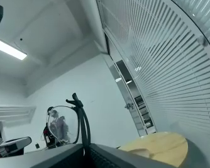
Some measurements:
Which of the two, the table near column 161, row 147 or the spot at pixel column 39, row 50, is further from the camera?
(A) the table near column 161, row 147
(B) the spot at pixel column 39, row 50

B

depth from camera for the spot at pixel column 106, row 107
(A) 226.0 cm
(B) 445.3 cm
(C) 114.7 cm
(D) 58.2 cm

A

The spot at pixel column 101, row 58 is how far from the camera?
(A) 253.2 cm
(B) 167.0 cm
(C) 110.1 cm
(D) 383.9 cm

A

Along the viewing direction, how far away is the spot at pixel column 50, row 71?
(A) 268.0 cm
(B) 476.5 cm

A

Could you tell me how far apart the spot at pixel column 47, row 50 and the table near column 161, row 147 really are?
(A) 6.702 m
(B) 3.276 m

B

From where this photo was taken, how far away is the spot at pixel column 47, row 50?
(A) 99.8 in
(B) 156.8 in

A

